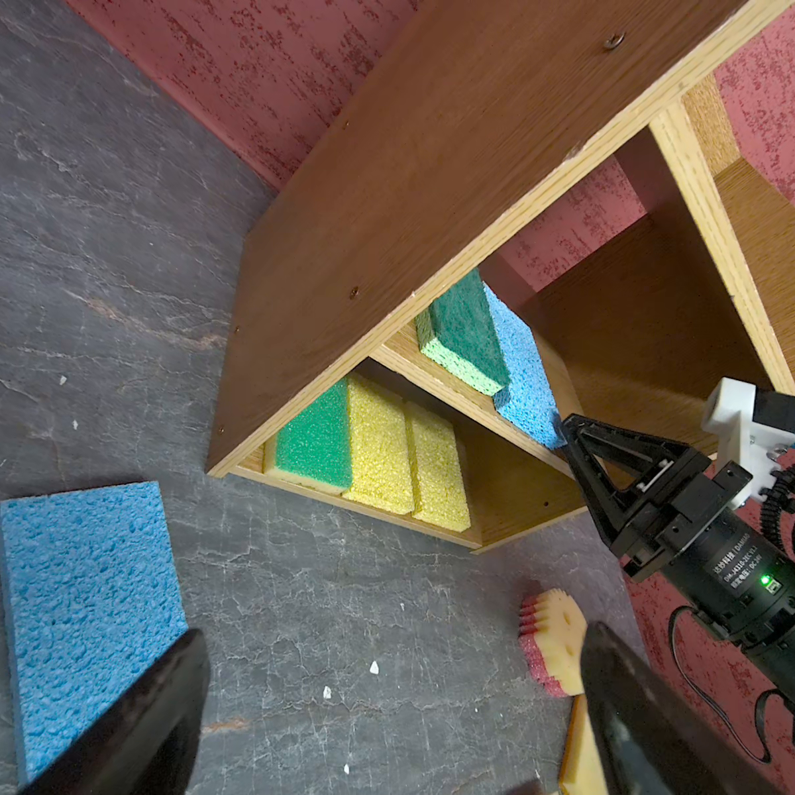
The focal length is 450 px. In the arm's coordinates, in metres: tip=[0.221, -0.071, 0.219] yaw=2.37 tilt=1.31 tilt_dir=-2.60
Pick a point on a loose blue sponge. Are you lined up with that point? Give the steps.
Loose blue sponge: pixel (87, 620)
Where the gripper would land, going straight down: (63, 755)
Error right in the image: about -0.014 m (as if seen from straight overhead; perspective puts the point's pixel right of the landing spot)
Error up in the image: about 0.049 m
Image right, in the arm's axes = (cos(yaw), sin(yaw)) = (cos(2.37), sin(2.37)) = (-0.717, 0.697)
Image up, in the arm's axes = (-sin(yaw), cos(yaw)) = (-0.697, -0.717)
Move = error right * image right + error up * image up = -0.014 * (-0.717, 0.697) + 0.049 * (-0.697, -0.717) = (-0.024, -0.045) m
New position = tip + move = (0.221, -0.071) + (-0.024, -0.045) = (0.197, -0.116) m
Distance to move = sqrt((-0.024)^2 + (-0.045)^2) = 0.051 m
Lined up (within 0.02 m)? 0.051 >= 0.02, so no
